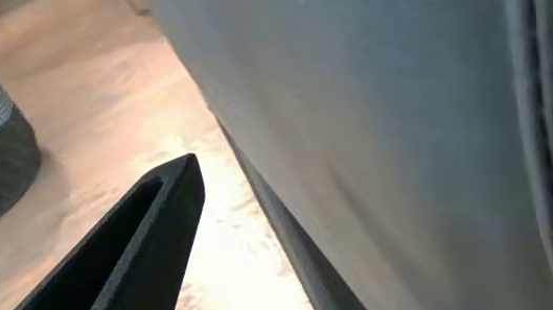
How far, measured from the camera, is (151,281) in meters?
0.103

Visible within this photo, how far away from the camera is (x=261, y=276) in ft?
3.757

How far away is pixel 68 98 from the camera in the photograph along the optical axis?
1886 mm

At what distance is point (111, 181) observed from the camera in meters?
1.538

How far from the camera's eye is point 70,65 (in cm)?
202.3

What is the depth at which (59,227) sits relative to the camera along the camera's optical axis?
1.502 m

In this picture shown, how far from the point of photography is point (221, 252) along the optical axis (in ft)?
4.036

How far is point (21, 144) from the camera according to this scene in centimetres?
167.3

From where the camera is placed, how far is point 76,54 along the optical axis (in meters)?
2.050

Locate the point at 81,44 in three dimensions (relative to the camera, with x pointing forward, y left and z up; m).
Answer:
(2.095, 0.544, 0.316)
